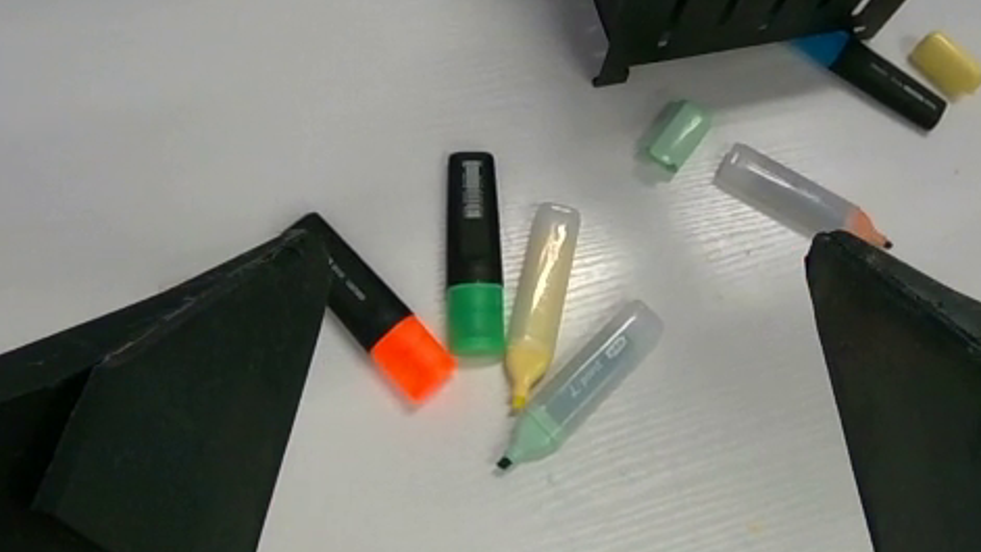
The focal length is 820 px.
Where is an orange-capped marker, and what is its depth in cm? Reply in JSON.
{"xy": [378, 321], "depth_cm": 37.2}
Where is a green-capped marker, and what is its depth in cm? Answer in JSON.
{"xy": [473, 271], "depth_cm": 39.0}
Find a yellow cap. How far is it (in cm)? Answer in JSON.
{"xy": [946, 61], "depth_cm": 49.8}
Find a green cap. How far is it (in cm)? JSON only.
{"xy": [673, 134], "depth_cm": 44.3}
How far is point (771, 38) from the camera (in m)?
0.474
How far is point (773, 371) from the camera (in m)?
0.412
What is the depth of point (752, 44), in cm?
47.4
